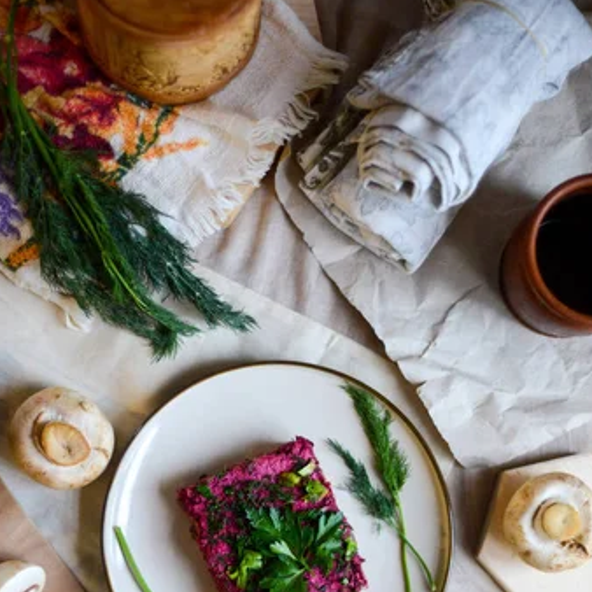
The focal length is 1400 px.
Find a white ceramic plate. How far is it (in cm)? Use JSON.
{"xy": [232, 440], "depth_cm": 82.2}
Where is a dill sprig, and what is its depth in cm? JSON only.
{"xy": [387, 477], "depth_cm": 82.0}
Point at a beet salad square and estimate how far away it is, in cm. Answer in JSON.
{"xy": [274, 538], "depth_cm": 78.5}
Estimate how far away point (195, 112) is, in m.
0.818
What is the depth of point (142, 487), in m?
0.813
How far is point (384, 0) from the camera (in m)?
0.841
